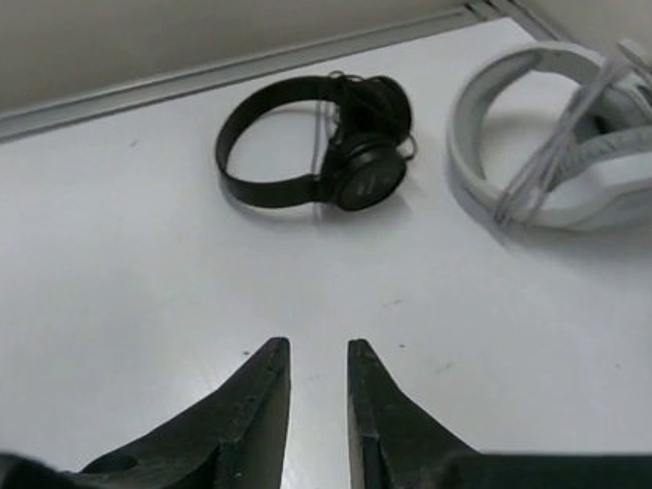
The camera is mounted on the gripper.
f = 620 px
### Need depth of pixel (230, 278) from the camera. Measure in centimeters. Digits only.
47.6

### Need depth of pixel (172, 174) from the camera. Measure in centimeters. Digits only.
55.0

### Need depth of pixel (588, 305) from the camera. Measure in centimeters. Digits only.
46.4

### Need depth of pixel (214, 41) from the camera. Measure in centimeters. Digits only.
69.2

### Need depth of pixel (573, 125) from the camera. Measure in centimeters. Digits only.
47.8

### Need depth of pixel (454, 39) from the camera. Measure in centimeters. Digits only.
69.5

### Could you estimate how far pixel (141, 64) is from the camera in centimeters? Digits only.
67.6

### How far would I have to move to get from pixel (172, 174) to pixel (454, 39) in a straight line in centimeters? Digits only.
35.6

